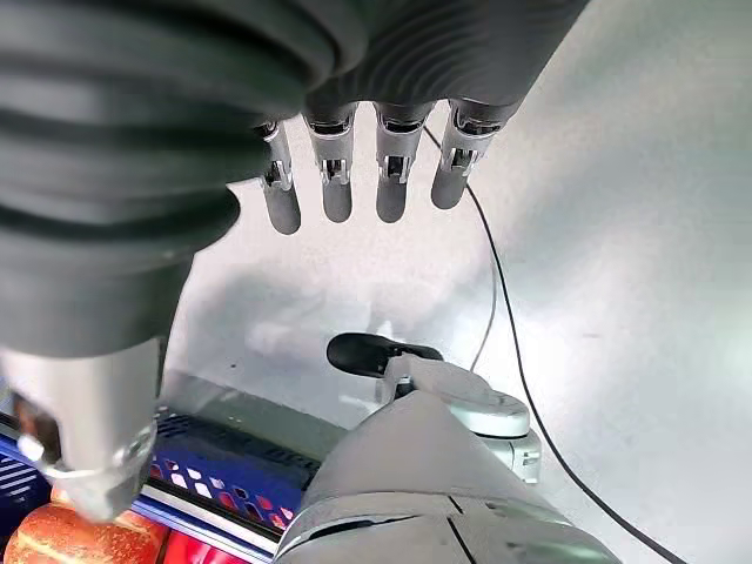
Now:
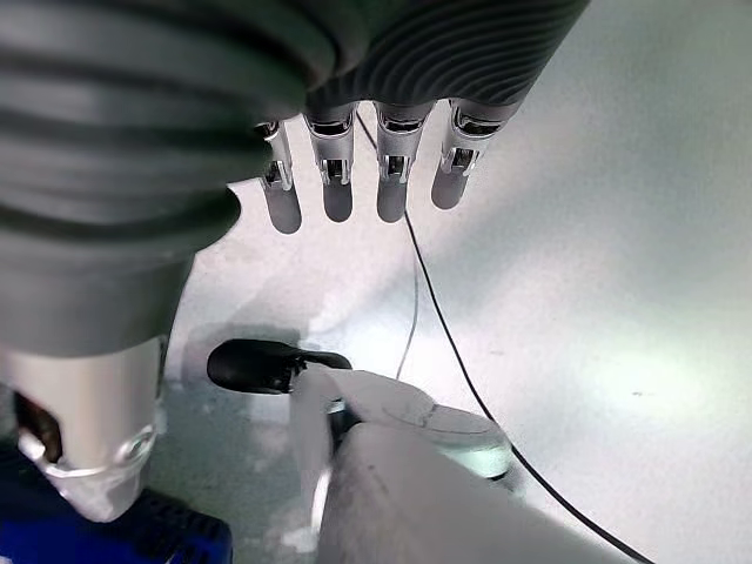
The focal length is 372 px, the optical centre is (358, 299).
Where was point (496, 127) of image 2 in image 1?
on the gripper
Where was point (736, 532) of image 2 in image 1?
out of view
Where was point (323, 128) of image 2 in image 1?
on the gripper
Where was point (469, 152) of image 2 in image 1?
on the gripper
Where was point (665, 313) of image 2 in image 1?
out of view
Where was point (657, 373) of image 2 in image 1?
out of view
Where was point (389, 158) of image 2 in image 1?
on the gripper
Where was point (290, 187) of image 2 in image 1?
on the gripper
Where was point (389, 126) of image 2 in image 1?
on the gripper
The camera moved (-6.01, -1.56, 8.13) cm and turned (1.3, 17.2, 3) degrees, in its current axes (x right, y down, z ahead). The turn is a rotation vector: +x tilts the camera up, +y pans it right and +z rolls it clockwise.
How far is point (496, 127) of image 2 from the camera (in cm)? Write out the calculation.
Match in image 1: it moves with the camera, so can't triangulate
Depth by eye ≈ 12.0 cm
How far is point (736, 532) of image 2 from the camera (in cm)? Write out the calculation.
Match in image 1: out of view, so can't triangulate
Depth by eye ≈ 65.1 cm
